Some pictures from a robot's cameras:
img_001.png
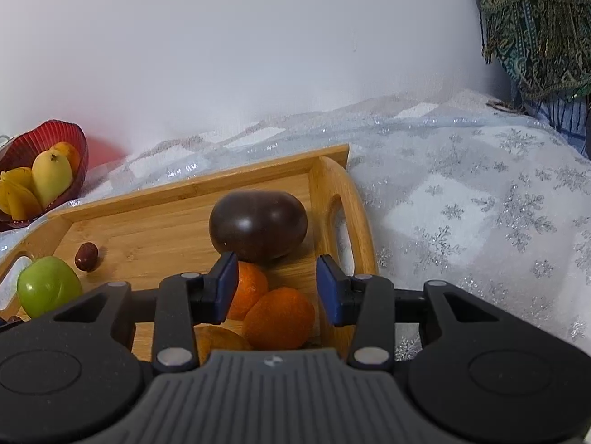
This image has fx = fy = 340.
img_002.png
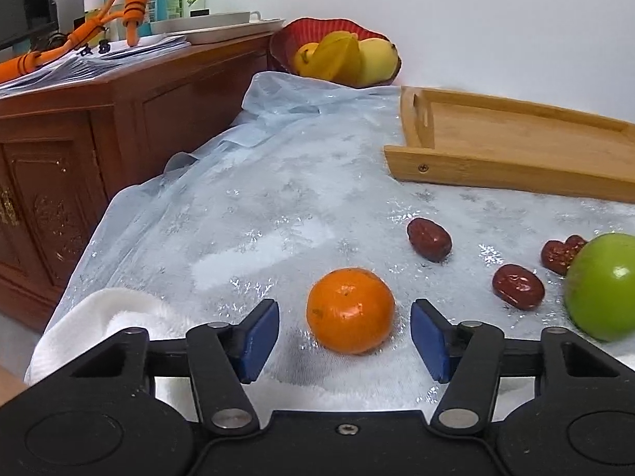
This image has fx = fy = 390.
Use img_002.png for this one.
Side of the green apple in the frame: right.
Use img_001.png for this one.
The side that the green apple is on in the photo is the left.
